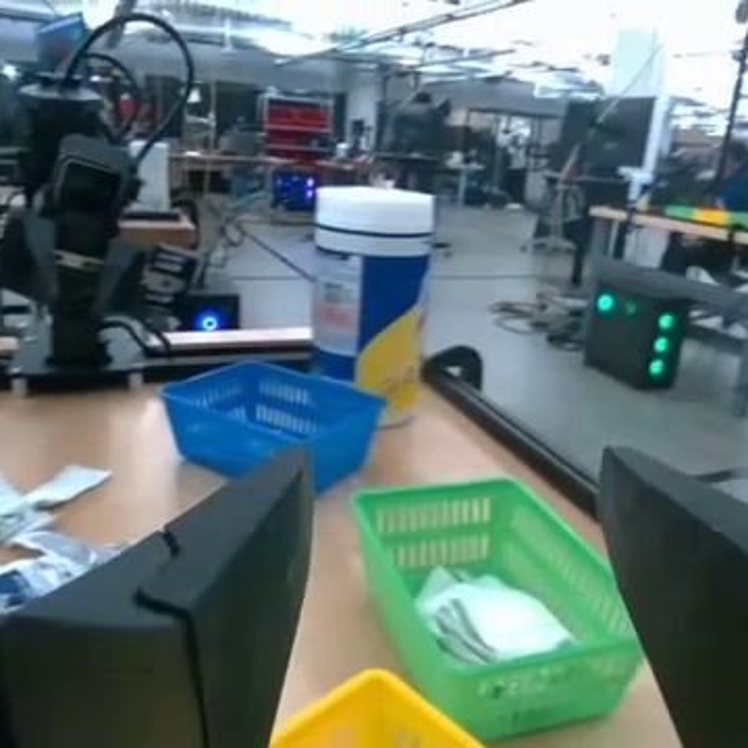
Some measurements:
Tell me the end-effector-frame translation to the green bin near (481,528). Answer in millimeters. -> Right: 48 millimeters, down: 186 millimeters, forward: 273 millimeters
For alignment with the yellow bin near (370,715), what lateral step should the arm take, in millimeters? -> Left: 17 millimeters
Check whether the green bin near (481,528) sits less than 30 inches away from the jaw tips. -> Yes
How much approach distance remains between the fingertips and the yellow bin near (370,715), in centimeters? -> 10 centimeters
